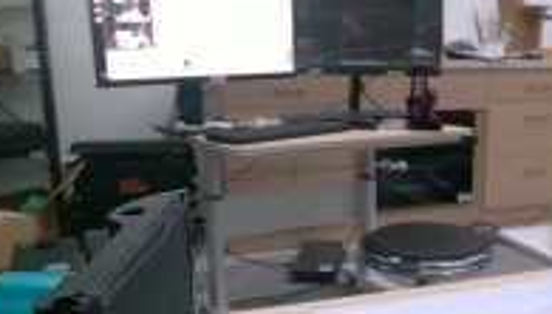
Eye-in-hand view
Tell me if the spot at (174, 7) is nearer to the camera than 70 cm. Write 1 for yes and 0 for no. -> 0
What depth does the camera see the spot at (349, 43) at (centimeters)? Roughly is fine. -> 205 cm
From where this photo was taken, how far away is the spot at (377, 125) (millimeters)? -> 1905 mm
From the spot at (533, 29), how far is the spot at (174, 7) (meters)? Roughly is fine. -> 2.37 m
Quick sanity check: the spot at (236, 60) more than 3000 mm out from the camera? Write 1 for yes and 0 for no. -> 0
